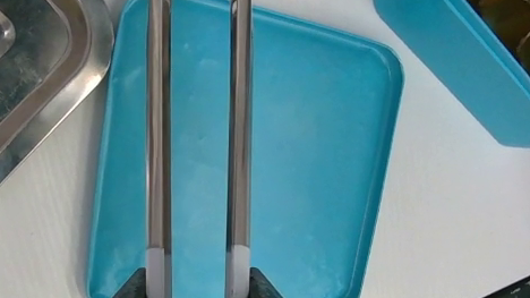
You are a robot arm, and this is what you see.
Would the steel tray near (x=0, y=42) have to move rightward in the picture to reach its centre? Yes
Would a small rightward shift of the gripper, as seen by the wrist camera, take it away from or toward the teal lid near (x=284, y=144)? Toward
